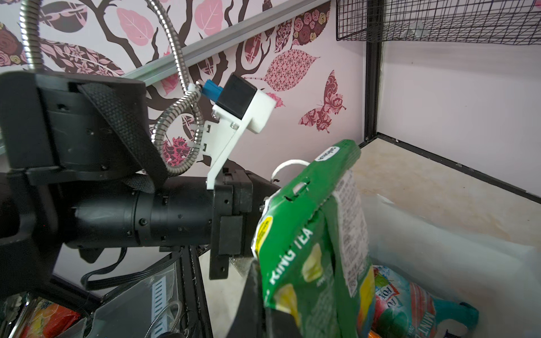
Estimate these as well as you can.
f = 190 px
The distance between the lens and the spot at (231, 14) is 39.6 centimeters.
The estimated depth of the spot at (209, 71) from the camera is 42.5 centimeters.
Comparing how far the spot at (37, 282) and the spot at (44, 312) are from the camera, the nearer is the spot at (37, 282).
